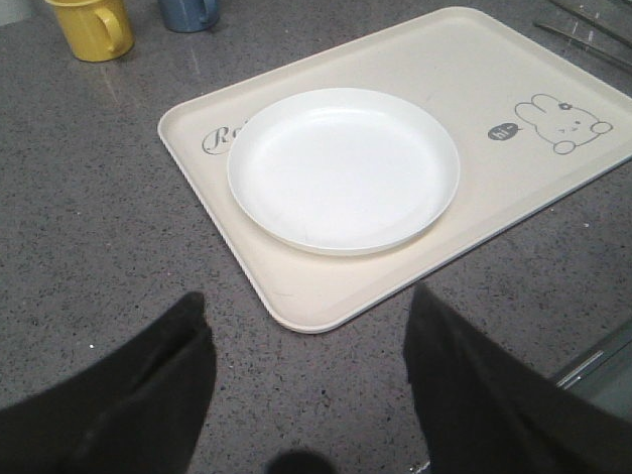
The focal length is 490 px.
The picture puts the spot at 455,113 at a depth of 44.5 centimetres.
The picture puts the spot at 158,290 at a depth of 34.2 centimetres.
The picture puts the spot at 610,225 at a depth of 36.1 centimetres.
